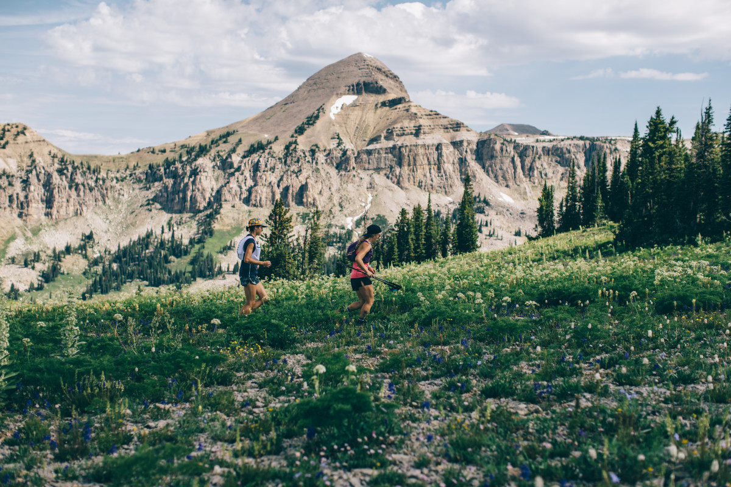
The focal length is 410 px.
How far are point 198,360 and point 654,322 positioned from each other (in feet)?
30.6

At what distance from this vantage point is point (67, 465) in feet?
15.6

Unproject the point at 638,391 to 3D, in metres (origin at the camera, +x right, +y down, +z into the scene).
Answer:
(4.06, 2.20, 6.09)

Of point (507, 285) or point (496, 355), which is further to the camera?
point (507, 285)

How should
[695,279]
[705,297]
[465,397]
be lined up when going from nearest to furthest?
[465,397] < [705,297] < [695,279]

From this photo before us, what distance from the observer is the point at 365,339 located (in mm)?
9734

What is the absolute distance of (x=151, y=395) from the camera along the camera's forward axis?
6.72 m

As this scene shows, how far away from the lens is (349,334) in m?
9.98

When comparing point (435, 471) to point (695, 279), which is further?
point (695, 279)

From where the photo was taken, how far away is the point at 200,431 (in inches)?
219

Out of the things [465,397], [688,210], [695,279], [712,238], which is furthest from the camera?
[688,210]

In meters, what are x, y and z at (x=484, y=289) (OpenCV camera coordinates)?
(3.88, 1.50, 13.38)

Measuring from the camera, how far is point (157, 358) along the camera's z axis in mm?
7711

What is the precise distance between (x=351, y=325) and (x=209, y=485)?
655 cm

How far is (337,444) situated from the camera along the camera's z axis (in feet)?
16.5

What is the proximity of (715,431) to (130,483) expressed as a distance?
6298 millimetres

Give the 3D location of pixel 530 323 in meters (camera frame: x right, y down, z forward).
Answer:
(3.87, 1.87, 9.60)

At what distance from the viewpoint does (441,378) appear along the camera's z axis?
718 centimetres

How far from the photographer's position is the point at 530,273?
15898mm

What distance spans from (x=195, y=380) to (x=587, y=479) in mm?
6094

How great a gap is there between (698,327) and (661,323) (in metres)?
0.75

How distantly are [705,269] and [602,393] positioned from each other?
438 inches

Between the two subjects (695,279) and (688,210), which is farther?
(688,210)
